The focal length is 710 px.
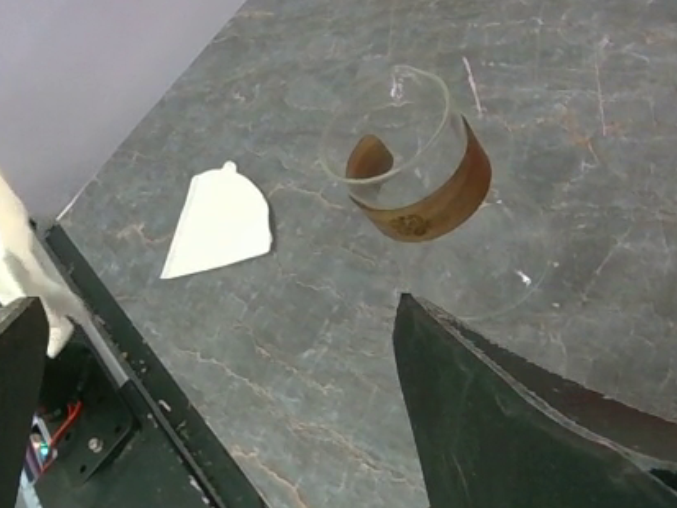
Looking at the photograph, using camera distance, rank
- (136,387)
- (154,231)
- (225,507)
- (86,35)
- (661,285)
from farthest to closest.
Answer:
(86,35) → (154,231) → (136,387) → (225,507) → (661,285)

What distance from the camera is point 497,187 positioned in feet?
1.56

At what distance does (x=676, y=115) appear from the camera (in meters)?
0.44

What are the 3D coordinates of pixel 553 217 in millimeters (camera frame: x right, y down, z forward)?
(125, -22, 444)

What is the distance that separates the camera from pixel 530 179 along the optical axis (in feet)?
1.53

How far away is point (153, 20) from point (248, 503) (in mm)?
582

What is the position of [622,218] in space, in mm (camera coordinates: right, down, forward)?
(155, -20, 420)

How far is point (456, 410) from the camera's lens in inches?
4.48

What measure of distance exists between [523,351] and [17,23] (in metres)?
0.61

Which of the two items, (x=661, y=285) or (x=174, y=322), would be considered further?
(x=174, y=322)

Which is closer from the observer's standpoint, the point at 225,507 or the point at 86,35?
the point at 225,507

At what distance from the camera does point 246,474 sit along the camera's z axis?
1.486ft

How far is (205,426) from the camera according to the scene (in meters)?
0.50

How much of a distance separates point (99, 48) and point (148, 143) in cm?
13.8

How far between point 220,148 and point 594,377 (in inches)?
16.04

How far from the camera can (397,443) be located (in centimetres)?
41.5

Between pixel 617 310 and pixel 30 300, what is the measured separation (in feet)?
1.09

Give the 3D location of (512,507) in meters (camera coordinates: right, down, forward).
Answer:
(0.021, 0.032, 0.095)

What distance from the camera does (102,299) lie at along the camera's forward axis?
0.64 metres

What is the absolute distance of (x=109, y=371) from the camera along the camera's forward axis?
22.46 inches

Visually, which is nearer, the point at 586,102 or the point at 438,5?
the point at 586,102

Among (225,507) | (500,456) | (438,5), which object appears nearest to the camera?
(500,456)
